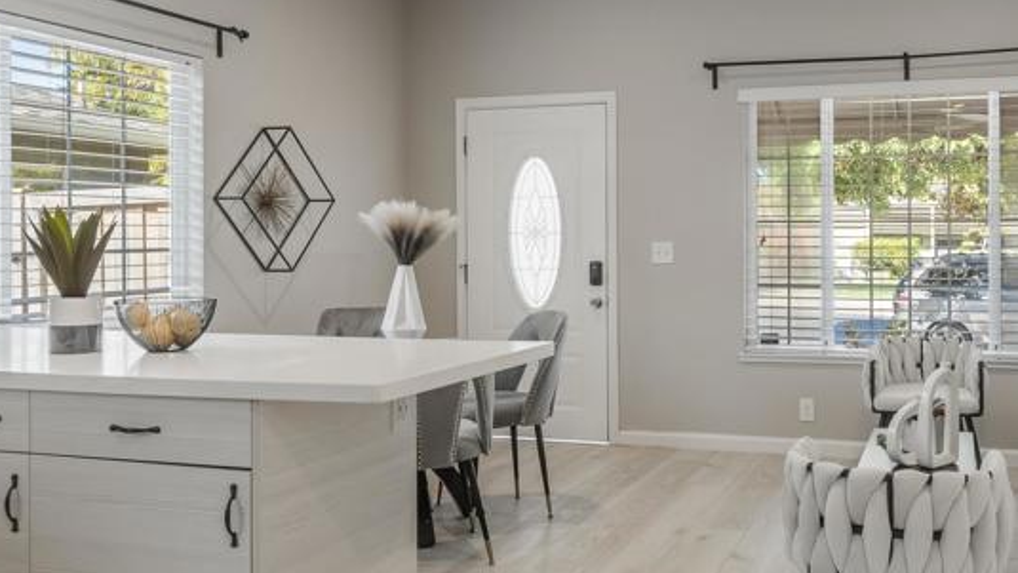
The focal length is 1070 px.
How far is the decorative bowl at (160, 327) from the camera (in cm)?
275.6
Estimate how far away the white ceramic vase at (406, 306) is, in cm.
337.1
